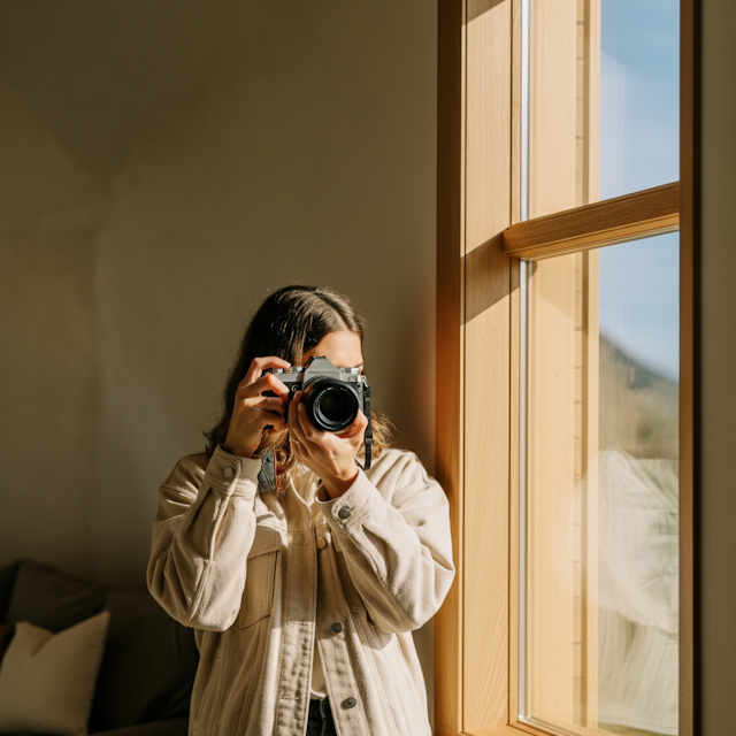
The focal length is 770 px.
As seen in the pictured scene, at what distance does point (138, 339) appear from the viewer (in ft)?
8.38

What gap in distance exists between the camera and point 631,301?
1185 millimetres

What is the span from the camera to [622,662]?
1.20m

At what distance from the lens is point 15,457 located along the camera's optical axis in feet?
8.79

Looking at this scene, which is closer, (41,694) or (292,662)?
(292,662)

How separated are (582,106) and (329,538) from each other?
824 mm

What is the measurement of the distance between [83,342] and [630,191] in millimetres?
2145

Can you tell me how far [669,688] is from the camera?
1.12 m

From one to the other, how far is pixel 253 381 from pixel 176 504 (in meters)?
0.24

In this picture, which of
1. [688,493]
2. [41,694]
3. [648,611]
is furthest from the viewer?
[41,694]

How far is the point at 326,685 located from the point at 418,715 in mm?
164

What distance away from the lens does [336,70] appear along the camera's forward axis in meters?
1.68

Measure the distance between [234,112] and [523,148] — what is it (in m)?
1.05

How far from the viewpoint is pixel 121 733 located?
72.7 inches

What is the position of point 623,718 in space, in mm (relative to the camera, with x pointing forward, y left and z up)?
(1194, -398, -545)

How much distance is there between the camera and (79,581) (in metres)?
2.41

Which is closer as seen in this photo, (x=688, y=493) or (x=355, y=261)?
(x=688, y=493)

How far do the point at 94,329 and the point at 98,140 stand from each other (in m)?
0.67

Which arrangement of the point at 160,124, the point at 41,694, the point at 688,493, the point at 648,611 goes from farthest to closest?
the point at 160,124
the point at 41,694
the point at 648,611
the point at 688,493

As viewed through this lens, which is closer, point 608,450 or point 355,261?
point 608,450

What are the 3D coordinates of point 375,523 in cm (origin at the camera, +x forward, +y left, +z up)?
(104, -1, -21)

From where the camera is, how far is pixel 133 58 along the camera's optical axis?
8.29ft

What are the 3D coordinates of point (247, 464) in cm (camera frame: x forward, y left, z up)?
(106, 17, -13)
